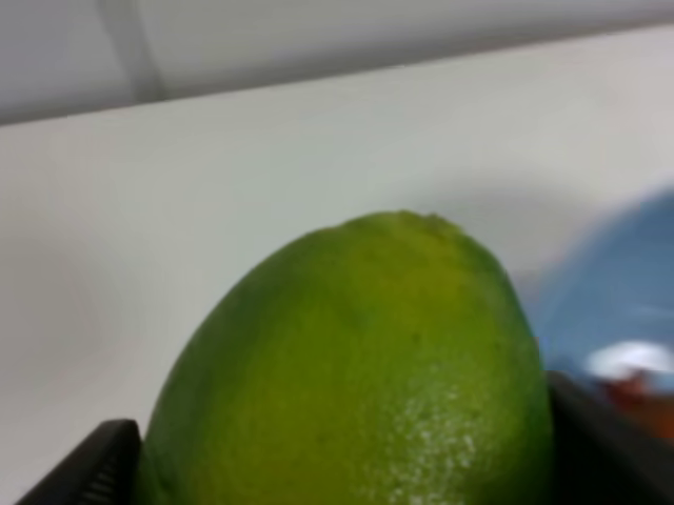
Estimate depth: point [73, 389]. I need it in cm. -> 26.2 centimeters
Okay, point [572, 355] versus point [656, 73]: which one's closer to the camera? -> point [572, 355]
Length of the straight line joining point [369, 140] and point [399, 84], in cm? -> 3.3 centimeters
